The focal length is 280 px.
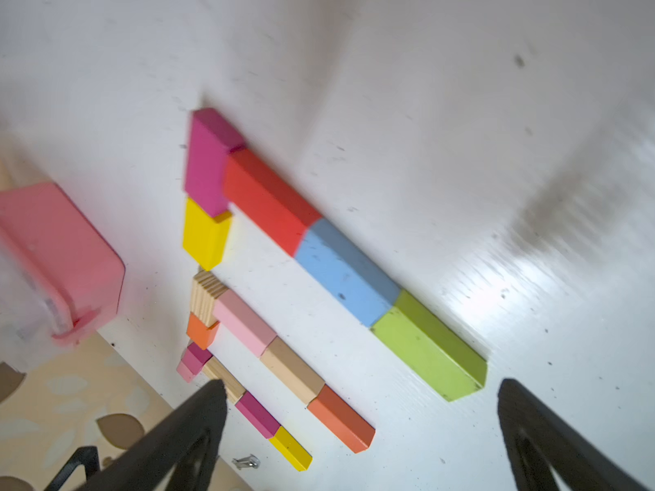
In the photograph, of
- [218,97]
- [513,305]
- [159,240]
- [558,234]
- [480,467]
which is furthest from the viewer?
[159,240]

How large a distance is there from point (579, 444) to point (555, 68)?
99 millimetres

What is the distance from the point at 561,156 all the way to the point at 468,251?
0.047 metres

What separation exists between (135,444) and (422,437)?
0.193 metres

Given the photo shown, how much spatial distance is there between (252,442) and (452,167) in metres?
0.498

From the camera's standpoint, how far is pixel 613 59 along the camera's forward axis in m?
0.069

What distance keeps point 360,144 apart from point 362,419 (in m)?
0.212

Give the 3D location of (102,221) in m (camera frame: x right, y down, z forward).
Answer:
(-0.246, -0.025, 0.335)

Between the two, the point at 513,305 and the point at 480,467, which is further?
the point at 480,467

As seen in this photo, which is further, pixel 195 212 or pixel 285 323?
pixel 285 323

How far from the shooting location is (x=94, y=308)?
42.8 centimetres

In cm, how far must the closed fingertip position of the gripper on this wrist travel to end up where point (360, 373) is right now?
11.6

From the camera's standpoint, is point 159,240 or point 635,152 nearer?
point 635,152

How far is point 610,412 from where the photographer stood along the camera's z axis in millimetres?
114

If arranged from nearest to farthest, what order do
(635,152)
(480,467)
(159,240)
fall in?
(635,152) < (480,467) < (159,240)

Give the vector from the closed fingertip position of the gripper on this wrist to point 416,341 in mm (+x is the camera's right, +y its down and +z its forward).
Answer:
(36, -2, 46)

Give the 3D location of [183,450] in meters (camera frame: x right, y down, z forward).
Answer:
(-0.039, 0.052, 0.081)

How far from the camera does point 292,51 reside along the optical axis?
12.1 centimetres

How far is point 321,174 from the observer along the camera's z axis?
144 millimetres

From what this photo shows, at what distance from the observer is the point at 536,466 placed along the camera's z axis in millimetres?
74

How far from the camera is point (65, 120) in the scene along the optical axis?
0.264m

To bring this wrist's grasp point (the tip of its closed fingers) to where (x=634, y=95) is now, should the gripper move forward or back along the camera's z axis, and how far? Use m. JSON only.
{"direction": "back", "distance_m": 0.026}

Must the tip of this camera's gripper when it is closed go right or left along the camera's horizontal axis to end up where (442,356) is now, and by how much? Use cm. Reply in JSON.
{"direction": "right", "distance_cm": 4.8}

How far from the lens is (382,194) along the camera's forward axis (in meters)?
0.128

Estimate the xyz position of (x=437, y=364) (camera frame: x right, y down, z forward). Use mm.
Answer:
(59, 59, 141)

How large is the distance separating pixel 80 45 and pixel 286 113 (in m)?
0.172

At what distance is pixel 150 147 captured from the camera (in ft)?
0.699
